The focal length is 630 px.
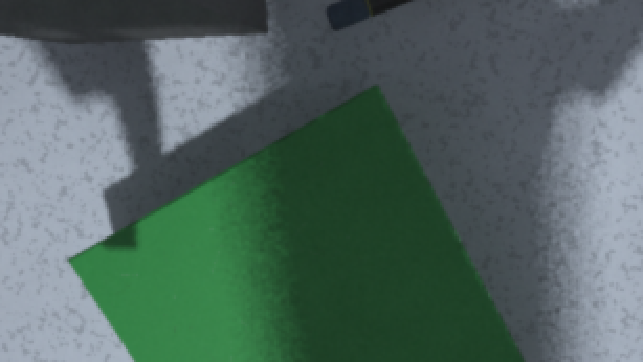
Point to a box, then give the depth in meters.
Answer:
(317, 325), 0.173 meters

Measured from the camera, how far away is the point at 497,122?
0.624 ft

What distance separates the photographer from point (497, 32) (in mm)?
187

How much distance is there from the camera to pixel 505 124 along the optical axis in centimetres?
19.0

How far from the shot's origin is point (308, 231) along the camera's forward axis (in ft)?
0.556
